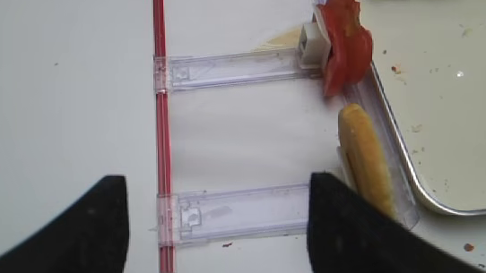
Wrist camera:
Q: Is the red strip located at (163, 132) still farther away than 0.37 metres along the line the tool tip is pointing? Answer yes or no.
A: no
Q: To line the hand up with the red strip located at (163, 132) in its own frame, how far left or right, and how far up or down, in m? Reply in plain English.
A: You'd move 0.043 metres to the left and 0.089 metres down.
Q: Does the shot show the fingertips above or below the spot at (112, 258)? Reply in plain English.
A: In the shot, the fingertips are above the spot at (112, 258).
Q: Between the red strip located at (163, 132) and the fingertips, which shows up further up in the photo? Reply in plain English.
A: The red strip located at (163, 132) is further up in the photo.
